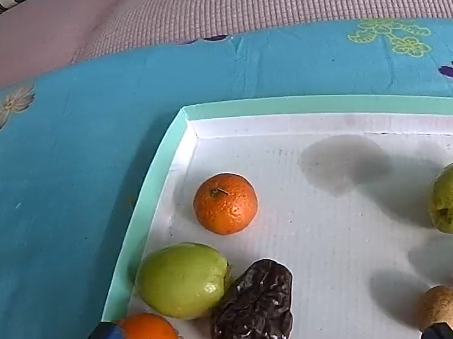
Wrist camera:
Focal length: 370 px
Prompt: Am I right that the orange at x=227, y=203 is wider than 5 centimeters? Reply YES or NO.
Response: NO

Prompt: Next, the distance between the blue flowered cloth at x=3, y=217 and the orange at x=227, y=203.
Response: Approximately 22.4 centimeters.

